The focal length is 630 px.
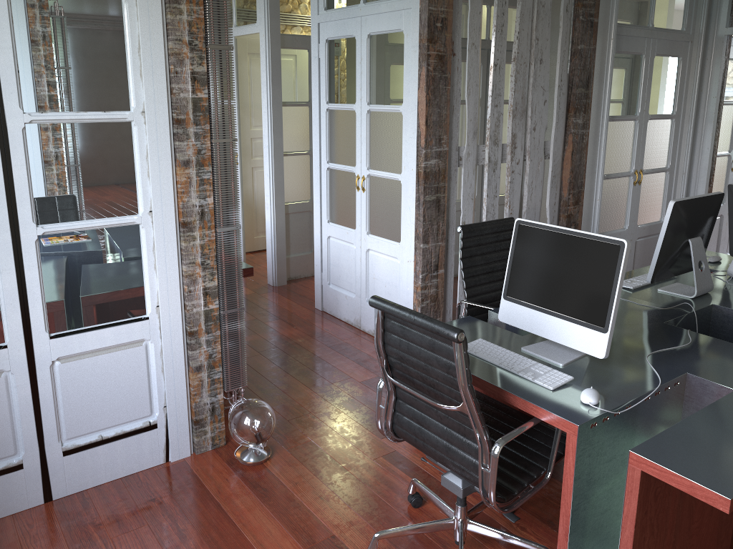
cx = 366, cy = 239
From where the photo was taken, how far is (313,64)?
4655 mm

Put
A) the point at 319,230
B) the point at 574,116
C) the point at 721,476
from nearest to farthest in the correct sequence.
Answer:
the point at 721,476 < the point at 574,116 < the point at 319,230

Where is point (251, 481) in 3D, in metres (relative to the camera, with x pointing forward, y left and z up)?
(2.83, 0.51, -1.08)

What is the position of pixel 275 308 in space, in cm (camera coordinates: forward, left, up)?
(509, 73, -56)

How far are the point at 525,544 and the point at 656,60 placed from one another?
374cm

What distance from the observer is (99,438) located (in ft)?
9.04

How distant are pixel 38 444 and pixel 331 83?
2.97m

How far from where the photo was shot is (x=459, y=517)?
2.31 metres

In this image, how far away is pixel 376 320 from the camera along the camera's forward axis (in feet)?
7.09

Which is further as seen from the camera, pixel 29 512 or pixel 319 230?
pixel 319 230

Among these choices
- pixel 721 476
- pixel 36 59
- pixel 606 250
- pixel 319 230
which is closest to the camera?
pixel 721 476

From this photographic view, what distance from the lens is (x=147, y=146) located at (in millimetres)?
2647

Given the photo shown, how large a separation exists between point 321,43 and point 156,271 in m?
2.44

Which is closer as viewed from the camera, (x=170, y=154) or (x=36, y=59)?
(x=36, y=59)

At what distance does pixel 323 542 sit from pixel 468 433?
85cm

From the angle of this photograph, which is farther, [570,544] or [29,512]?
[29,512]

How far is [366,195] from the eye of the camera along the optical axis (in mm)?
4361

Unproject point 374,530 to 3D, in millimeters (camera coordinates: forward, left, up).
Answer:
(2512, -33, -1157)

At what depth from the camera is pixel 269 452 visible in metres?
3.02

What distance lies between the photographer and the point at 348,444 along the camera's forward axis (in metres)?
3.12

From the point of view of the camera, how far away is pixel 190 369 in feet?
9.65

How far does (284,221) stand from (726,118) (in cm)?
391

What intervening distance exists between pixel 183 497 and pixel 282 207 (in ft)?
10.4
